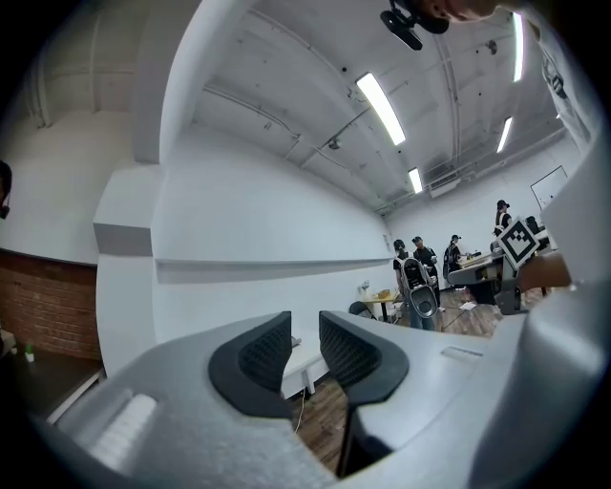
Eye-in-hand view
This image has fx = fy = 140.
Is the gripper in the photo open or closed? The gripper is open, with a gap between its two black fingers.
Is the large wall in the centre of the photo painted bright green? No, it is white.
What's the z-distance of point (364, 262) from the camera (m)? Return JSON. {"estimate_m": 2.99}
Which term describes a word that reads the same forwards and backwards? A palindrome.
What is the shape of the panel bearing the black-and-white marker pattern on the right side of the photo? The panel is square and appears tilted like a diamond.
